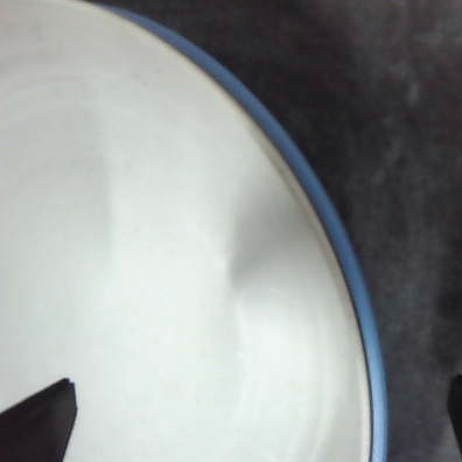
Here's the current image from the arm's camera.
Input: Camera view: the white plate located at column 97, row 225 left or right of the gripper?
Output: Left
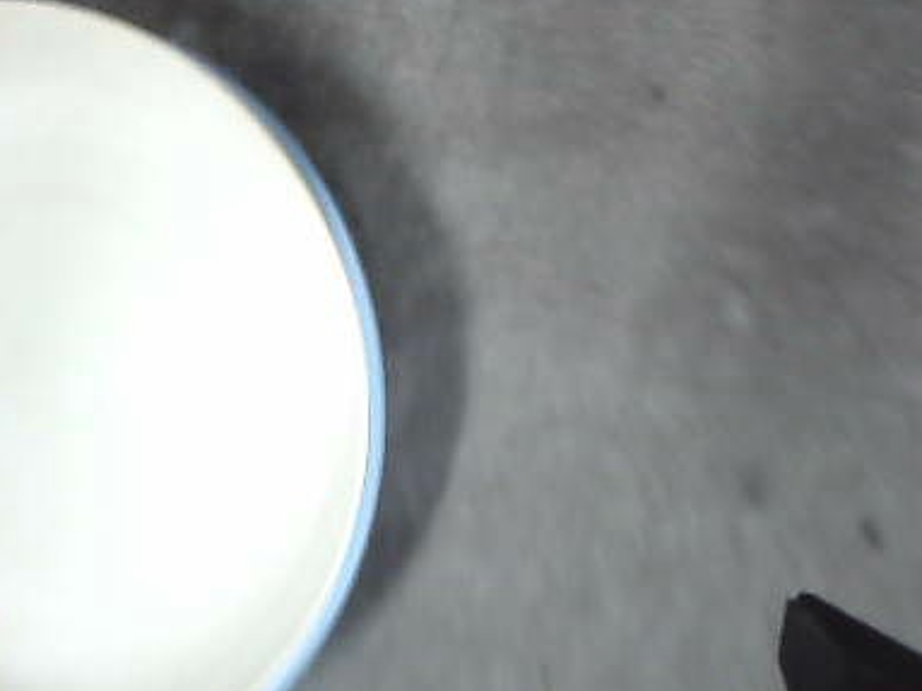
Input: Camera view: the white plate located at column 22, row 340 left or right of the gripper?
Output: Left
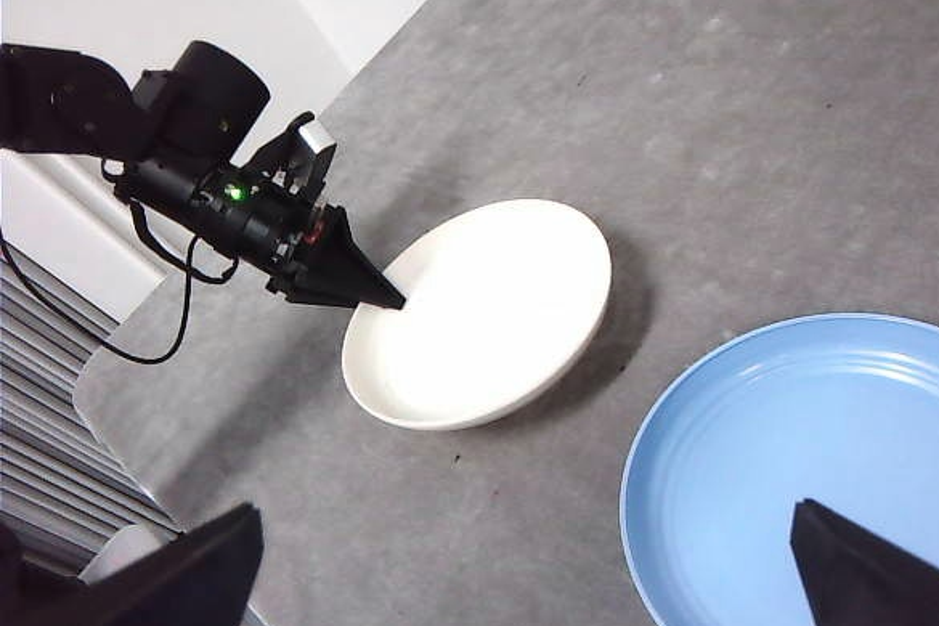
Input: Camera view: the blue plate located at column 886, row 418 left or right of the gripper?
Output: Right
